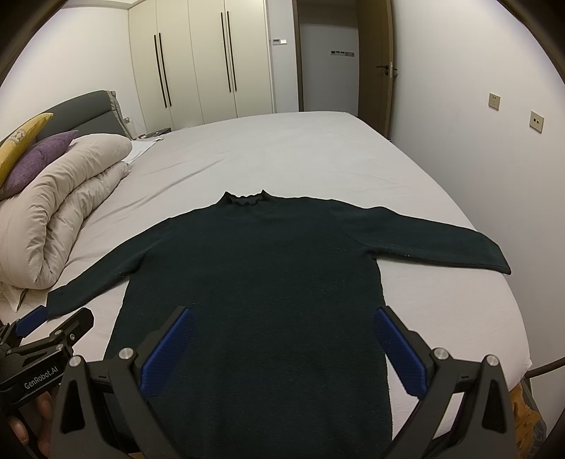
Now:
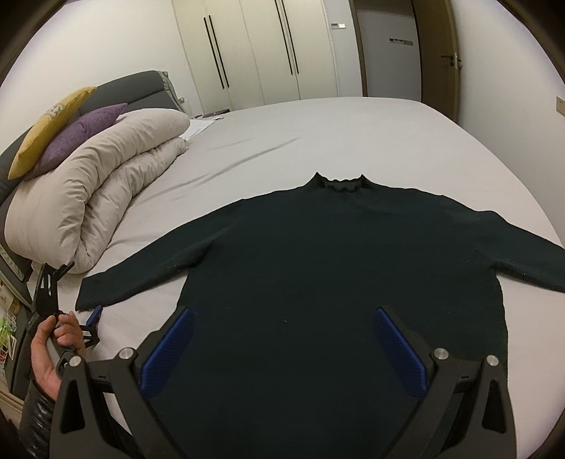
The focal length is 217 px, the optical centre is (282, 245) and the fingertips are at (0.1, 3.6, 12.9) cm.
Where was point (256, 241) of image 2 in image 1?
[176, 249]
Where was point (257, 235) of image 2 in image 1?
[177, 245]
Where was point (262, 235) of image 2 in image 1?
[181, 244]
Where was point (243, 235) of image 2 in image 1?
[167, 246]
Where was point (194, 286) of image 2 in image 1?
[134, 287]
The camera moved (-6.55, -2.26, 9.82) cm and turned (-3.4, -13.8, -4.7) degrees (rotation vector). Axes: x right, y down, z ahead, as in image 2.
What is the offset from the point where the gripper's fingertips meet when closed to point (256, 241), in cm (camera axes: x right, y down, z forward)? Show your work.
Same point in image 1: (176, 249)
Lens distortion: too large to triangulate
Depth by eye ≈ 31.2 cm
Right of the camera = (x - centre x) * depth / focal length = (256 - 282) * 31.2 / 217 = -3.7 cm
Down from the camera = (y - centre y) * depth / focal length = (241 - 245) * 31.2 / 217 = -0.6 cm
From the fingertips = (right, down, depth) - fingertips = (-3.7, -0.6, 31.2) - (0.1, 3.6, 12.9) = (-3.8, -4.2, 18.3) cm
Would the fingertips close on that exact spot? no
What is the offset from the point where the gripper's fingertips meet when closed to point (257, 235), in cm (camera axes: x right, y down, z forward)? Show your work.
Same point in image 1: (177, 245)
Lens distortion: too large to triangulate
Depth by eye ≈ 32.0 cm
Right of the camera = (x - centre x) * depth / focal length = (257 - 282) * 32.0 / 217 = -3.7 cm
Down from the camera = (y - centre y) * depth / focal length = (235 - 245) * 32.0 / 217 = -1.5 cm
From the fingertips = (right, down, depth) - fingertips = (-3.7, -1.5, 32.0) - (0.1, 3.6, 12.9) = (-3.8, -5.1, 19.1) cm
Would the fingertips close on that exact spot? no
